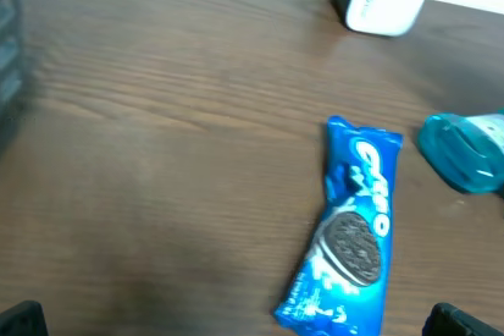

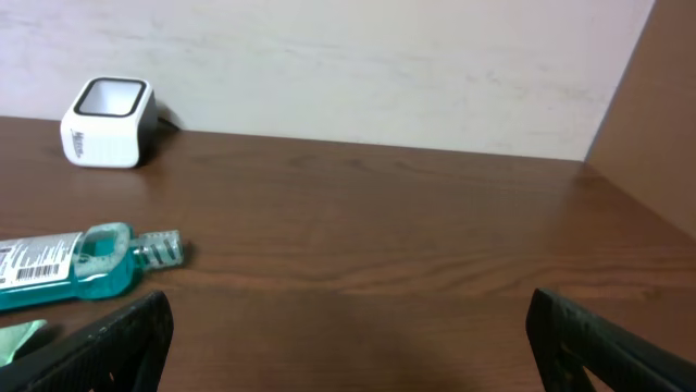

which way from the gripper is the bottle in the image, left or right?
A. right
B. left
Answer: B
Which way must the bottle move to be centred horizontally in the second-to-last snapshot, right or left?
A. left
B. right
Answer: A
